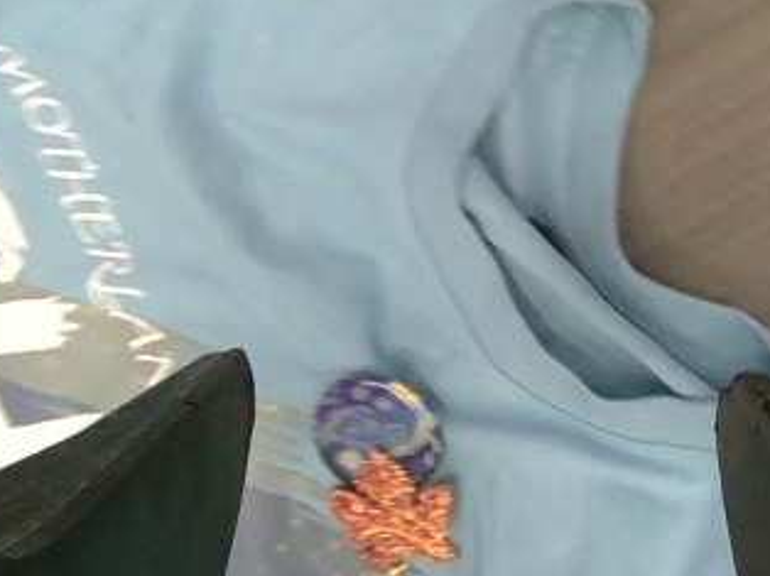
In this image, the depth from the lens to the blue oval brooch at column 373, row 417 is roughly 34 cm.
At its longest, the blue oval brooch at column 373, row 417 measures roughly 7 cm.
